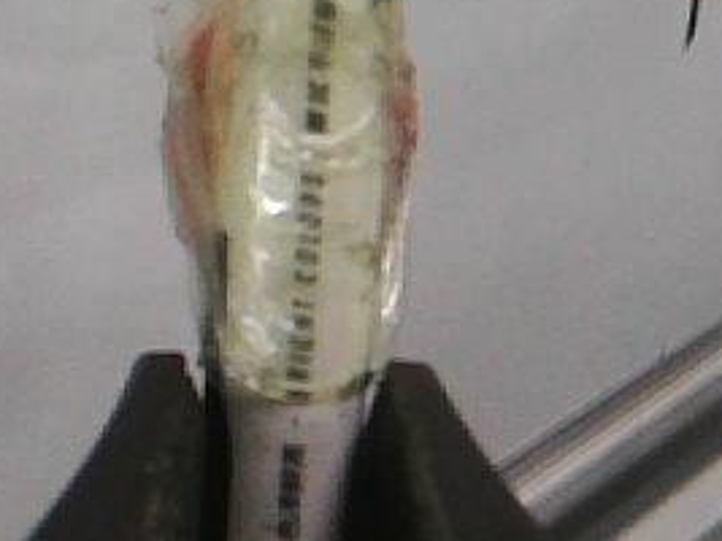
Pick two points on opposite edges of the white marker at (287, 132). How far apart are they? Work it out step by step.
Real size: about 2.2 cm
Opposite edges: (163, 132), (415, 132)
Apparent size = 415 - 163 = 252 px
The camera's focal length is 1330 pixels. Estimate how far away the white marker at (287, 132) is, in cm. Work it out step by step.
Depth = focal length * real size / apparent size = 1330 * 2.2 / 252 = 11.6 cm
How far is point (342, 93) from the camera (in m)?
0.108
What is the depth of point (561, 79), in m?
0.242
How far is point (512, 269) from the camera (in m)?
0.247
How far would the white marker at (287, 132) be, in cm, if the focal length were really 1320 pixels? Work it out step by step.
Depth = focal length * real size / apparent size = 1320 * 2.2 / 252 = 11.5 cm
